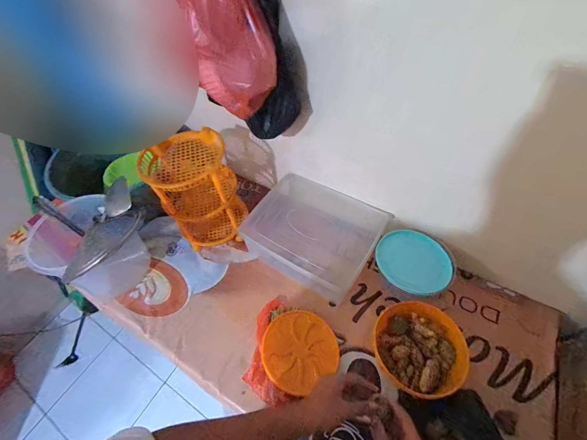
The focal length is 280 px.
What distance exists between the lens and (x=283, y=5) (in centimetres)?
55.4

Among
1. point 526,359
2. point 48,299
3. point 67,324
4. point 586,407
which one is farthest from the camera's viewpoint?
point 67,324

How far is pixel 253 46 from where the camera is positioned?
0.497m

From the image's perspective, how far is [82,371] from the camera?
1401 millimetres

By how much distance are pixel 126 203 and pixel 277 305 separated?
467mm

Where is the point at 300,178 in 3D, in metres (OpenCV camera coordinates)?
(0.022, -0.134, 0.909)

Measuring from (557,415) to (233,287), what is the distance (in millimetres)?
805

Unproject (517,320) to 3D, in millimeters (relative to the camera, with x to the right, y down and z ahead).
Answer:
(574, 258, 746)

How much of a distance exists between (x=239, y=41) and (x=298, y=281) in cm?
63.0

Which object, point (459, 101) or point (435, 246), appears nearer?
point (459, 101)

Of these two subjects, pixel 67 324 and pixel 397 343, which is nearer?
pixel 397 343

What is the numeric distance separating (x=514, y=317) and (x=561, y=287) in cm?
12.7

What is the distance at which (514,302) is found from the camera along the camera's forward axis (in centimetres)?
77.1

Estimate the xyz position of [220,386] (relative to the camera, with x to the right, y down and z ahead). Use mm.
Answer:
(-183, 417, 714)

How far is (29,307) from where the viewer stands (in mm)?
1320

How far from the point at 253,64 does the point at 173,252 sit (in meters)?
0.670

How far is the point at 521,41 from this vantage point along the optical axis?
574 millimetres

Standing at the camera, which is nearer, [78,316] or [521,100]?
[521,100]

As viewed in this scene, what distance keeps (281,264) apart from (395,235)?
341mm

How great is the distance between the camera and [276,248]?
34.79 inches

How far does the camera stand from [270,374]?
0.683m

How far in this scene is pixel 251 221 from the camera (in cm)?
85.7

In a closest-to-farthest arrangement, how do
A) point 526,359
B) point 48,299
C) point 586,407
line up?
point 586,407, point 526,359, point 48,299
